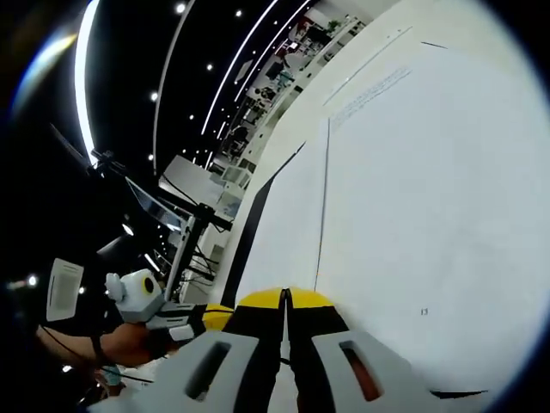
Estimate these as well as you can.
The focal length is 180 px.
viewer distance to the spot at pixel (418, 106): 3.5 inches
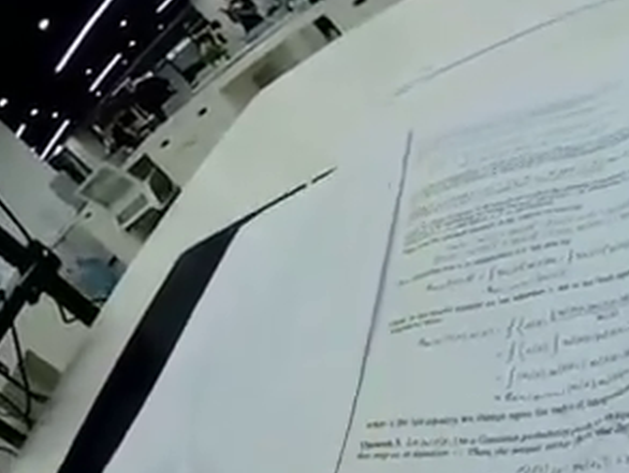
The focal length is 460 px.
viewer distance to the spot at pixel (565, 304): 5.1 inches
